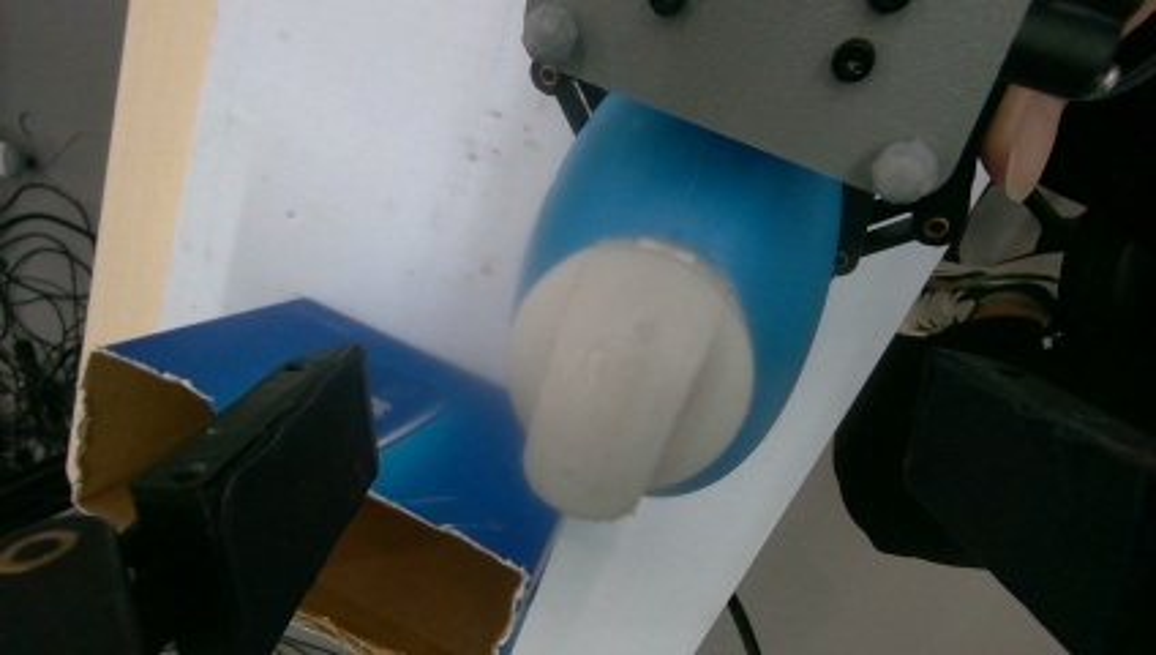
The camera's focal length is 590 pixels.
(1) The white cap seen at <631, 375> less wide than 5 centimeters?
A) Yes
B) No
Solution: A)
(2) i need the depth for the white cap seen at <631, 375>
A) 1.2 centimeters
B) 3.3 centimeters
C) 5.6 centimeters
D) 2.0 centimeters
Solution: C)
